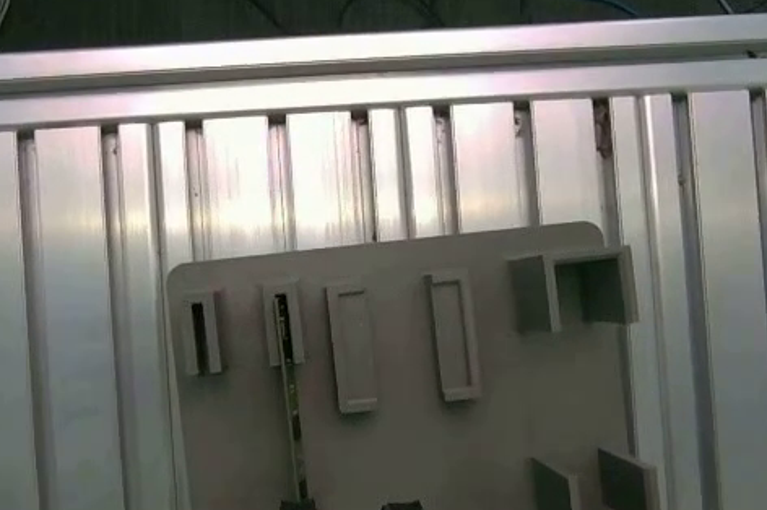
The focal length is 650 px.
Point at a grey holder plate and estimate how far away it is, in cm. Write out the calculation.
Pixel: (439, 405)
Edges: (189, 469), (626, 418)
Size in pixels = √((626 − 189)² + (469 − 418)²) = 440 px
Actual size ≈ 20.7 cm
Distance = focal length × actual size / size in pixels = 650 × 20.7 / 440 = 30.6 cm
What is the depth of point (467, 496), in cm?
29.9
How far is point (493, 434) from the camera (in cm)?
30.0
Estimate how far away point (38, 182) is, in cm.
30.7
